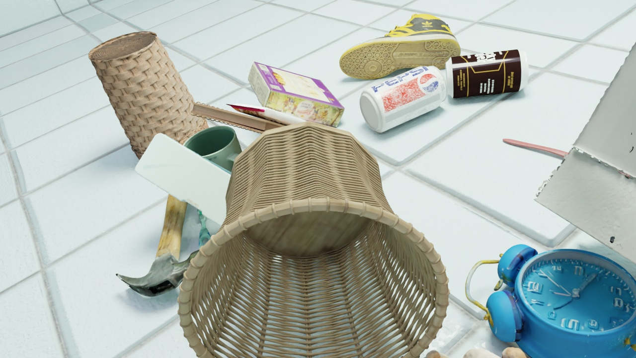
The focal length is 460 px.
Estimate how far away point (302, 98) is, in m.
0.822
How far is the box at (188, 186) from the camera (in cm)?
61.9
